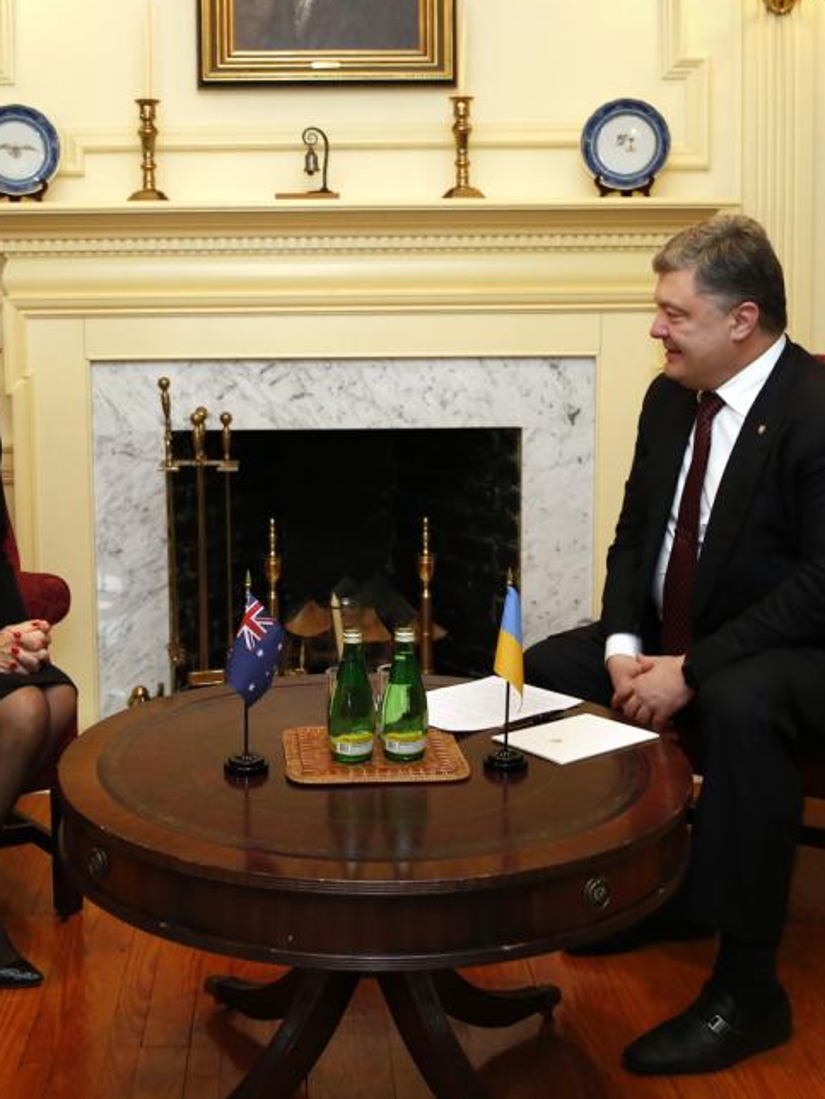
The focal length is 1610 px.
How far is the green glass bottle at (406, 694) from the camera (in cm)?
238.1
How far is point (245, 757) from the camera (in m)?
2.332
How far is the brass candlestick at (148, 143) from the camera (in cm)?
410.9
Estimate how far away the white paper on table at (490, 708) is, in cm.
267.9
